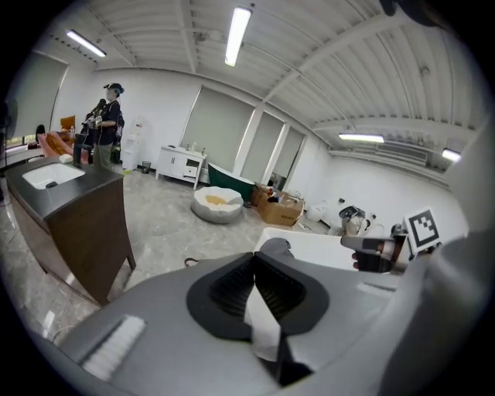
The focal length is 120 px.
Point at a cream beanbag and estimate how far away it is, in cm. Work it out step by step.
Pixel: (219, 205)
Endpoints: (192, 200), (240, 209)
Apparent size = √((240 − 192)² + (209 − 200)²) = 49 px
Physical size ≈ 77.0 cm
Depth = focal length × physical size ÷ apparent size = 120 × 77.0 ÷ 49 = 188.6 cm
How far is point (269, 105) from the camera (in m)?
2.758
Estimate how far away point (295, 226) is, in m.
2.654
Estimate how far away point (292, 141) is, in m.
3.425
